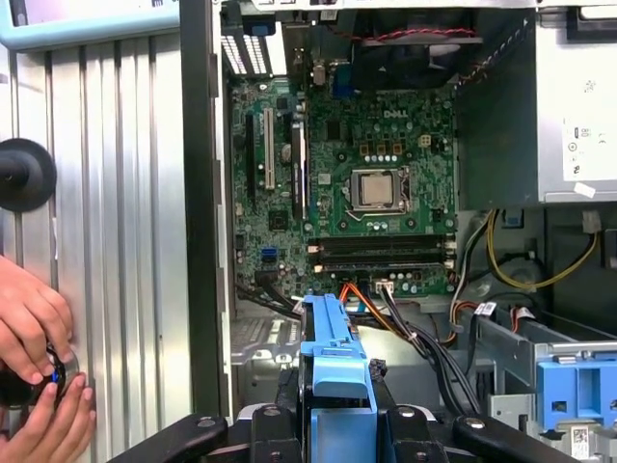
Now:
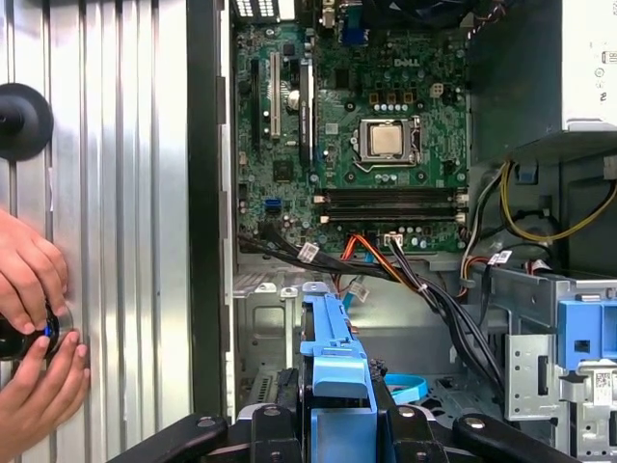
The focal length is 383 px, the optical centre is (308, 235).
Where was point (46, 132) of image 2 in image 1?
[50, 185]
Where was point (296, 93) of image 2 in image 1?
[289, 146]
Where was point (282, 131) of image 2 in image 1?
[277, 182]
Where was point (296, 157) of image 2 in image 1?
[290, 207]
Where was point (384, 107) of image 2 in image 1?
[374, 158]
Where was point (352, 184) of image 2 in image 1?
[344, 232]
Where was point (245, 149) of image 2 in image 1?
[241, 201]
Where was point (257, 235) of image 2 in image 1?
[254, 284]
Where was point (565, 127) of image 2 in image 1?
[541, 199]
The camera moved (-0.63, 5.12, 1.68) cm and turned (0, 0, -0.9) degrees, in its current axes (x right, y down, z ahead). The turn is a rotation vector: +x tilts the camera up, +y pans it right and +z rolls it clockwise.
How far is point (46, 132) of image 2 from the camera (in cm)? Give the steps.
Same point in image 1: (50, 185)
Lens distortion: small
Without the rotation = (50, 185) rotated by (0, 0, 0.9) degrees = (51, 181)
Parallax in y = 181 − 132 = 49 px
Pixels from centre = 181 − 235 = -54 px
Depth = (focal length × move down − pixels from centre × move ahead) ÷ parallax = (383 × 5.12 − (-54) × 1.68) ÷ 49 = (1960.96 − (-90.72)) ÷ 49 = 2051.68 ÷ 49 = 41.9 cm
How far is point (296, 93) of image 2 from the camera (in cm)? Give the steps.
Same point in image 1: (289, 146)
Lens distortion: small
Without the rotation = (289, 146) rotated by (0, 0, 0.9) degrees = (290, 146)
Parallax in y = 146 − 93 = 53 px
Pixels from centre = 146 − 235 = -89 px
Depth = (focal length × move down − pixels from centre × move ahead) ÷ parallax = (383 × 5.12 − (-89) × 1.68) ÷ 53 = (1960.96 − (-149.52)) ÷ 53 = 2110.48 ÷ 53 = 39.8 cm
